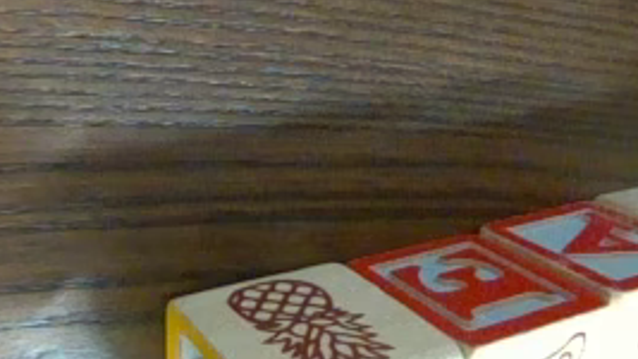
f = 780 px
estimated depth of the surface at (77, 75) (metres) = 0.095
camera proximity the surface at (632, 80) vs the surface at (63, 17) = surface at (63, 17)
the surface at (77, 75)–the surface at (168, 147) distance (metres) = 0.017
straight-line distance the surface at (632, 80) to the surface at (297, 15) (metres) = 0.078
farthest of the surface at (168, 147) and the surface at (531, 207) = surface at (531, 207)
